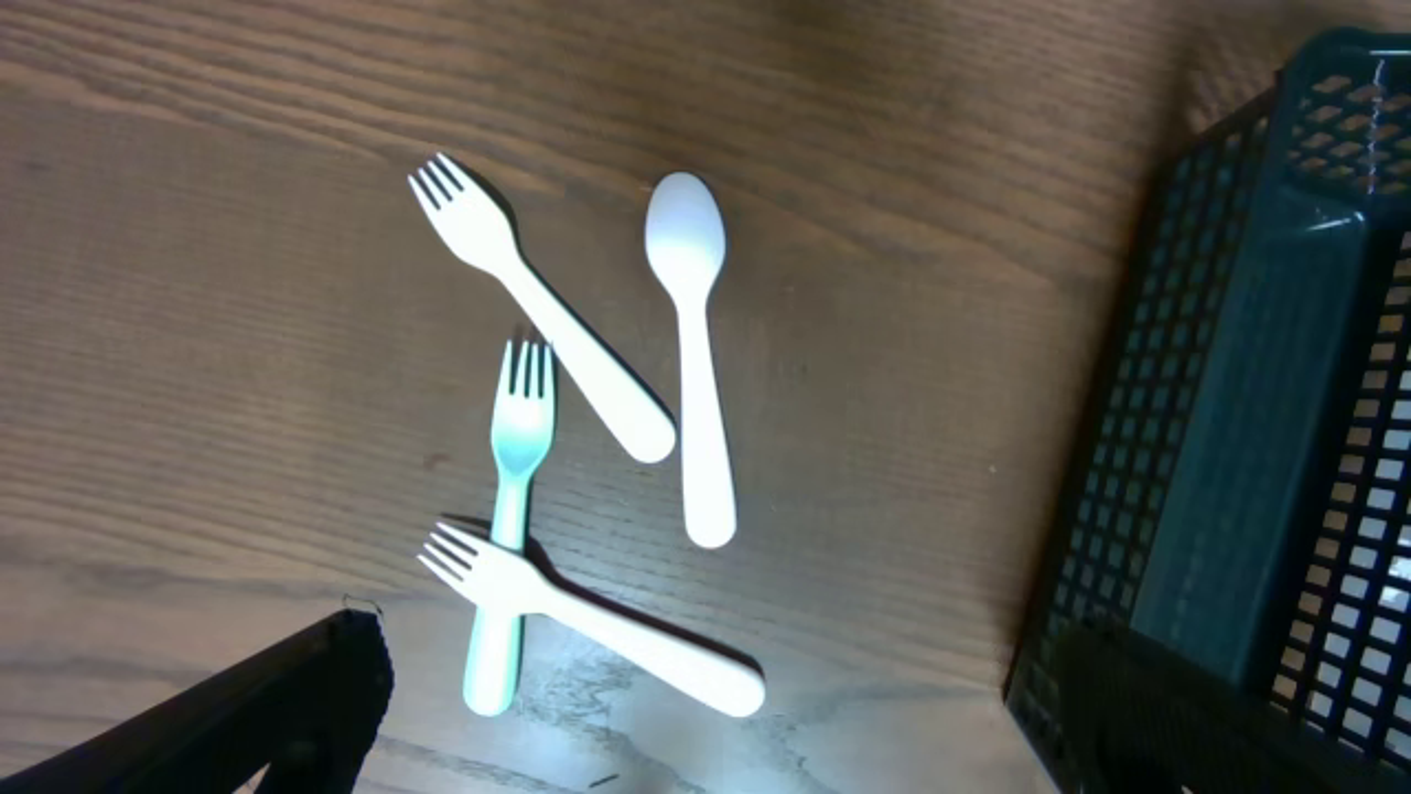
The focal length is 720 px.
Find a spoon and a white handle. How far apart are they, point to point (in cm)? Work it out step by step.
Spoon: at (684, 212), depth ≈ 30.4 cm
White handle: at (633, 417), depth ≈ 30.7 cm
Gap across the image ≈ 9.0 cm
Depth gap = 30.7 - 30.4 = 0.3 cm
Straight-line distance = √(gap across the image² + depth gap²) = √(9.0² + 0.3²) = 9.0 cm
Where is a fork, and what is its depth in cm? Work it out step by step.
Position in the image: (472, 228)
Edge pixels: (423, 168), (668, 448)
Size in pixels = √((668 - 423)² + (448 - 168)²) = 372 px
Real size ≈ 15.9 cm
Depth = focal length · real size / size in pixels = 720 · 15.9 / 372 = 30.8 cm
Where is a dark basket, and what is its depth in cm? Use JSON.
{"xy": [1231, 539], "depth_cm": 31.9}
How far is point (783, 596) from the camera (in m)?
0.316
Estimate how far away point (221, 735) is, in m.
0.070
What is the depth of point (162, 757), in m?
0.063
